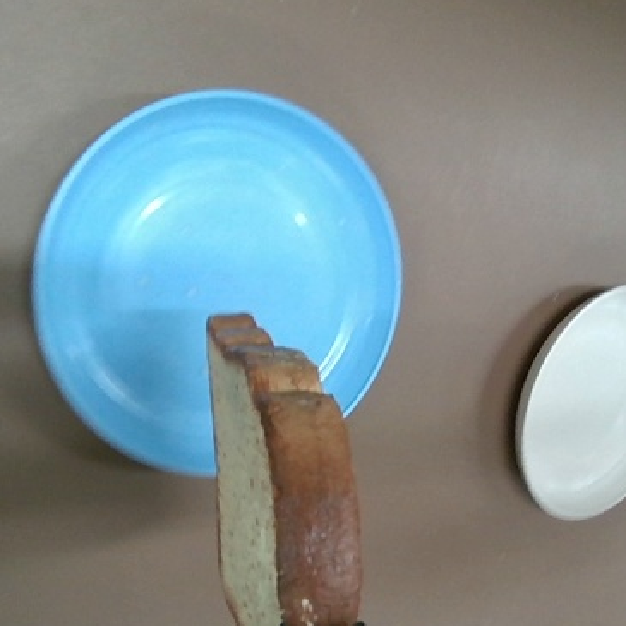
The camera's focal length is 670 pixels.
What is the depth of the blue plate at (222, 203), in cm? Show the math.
Real size ≈ 20.3 cm
Edge pixels: (43, 351), (384, 198)
Size in the image = sqrt((384 - 43)^2 + (351 - 198)^2) = 374 px
Distance = focal length * real size / size in the image = 670 * 20.3 / 374 = 36.4 cm
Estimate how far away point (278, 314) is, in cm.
38.5
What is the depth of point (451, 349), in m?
0.477
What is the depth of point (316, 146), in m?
0.361
